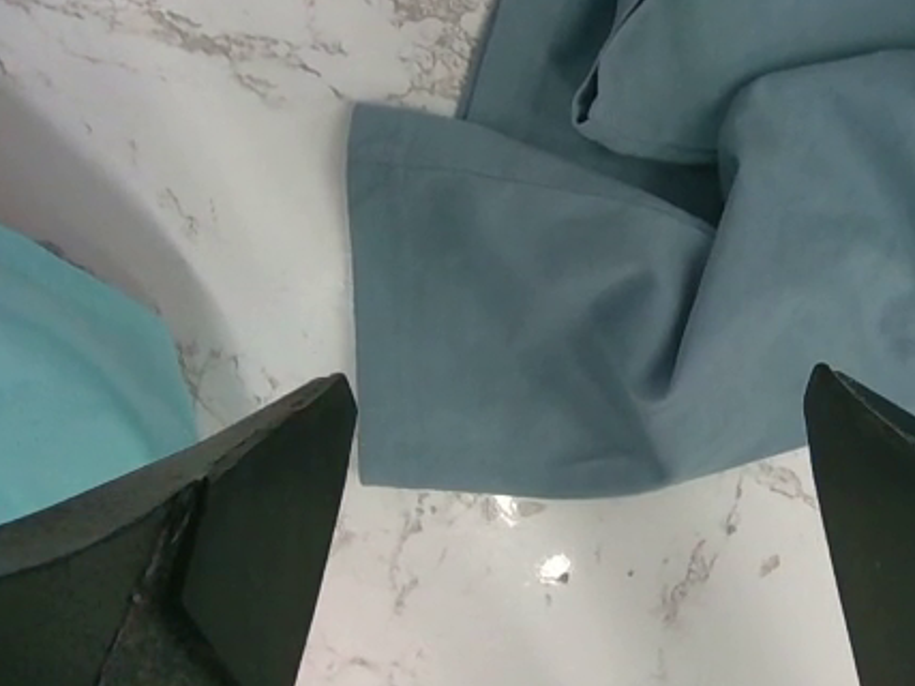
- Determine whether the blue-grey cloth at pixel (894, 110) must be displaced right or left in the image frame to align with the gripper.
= left
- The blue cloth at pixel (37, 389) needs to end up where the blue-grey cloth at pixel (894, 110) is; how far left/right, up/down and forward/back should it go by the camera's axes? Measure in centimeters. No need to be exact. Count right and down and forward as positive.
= [26, -9, 6]
